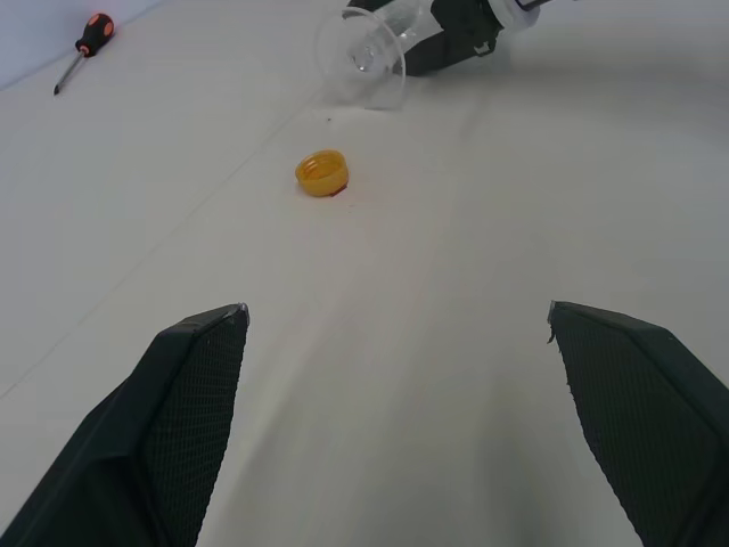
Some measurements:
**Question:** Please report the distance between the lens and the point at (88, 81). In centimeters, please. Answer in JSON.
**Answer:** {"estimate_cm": 46.5}

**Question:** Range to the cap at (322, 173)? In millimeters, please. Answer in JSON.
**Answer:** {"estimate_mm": 285}

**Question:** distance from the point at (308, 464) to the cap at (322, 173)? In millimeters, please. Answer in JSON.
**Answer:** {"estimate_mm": 179}

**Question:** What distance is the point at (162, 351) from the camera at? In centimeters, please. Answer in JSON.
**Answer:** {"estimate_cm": 7.1}

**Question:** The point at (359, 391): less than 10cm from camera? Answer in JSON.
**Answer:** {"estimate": false}

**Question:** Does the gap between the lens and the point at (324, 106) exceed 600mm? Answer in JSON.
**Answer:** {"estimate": false}

